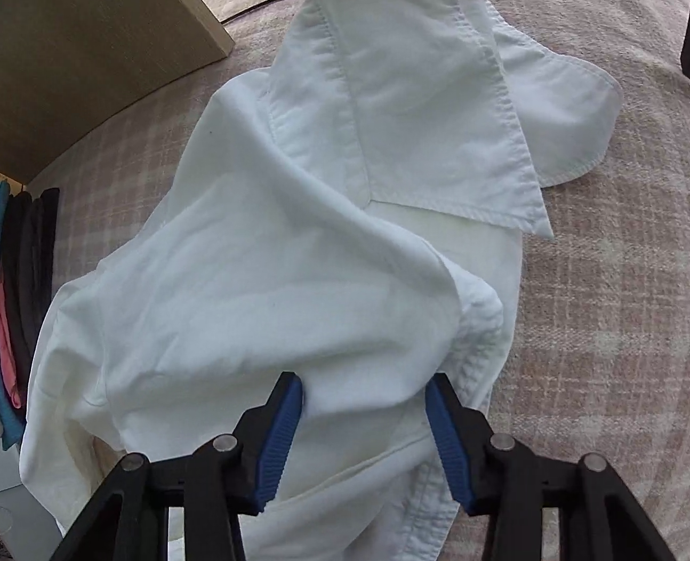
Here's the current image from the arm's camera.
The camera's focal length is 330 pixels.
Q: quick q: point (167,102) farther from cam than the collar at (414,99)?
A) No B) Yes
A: B) Yes
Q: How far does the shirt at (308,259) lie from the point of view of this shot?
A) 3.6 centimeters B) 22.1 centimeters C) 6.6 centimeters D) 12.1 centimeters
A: D) 12.1 centimeters
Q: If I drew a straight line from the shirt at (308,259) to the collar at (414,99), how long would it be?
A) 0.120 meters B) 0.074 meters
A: B) 0.074 meters
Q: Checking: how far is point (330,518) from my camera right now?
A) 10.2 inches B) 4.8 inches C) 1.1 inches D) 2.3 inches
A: B) 4.8 inches
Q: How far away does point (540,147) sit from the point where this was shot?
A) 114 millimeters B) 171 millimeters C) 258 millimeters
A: A) 114 millimeters
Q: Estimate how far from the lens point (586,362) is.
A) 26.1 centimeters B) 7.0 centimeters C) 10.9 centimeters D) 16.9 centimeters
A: C) 10.9 centimeters
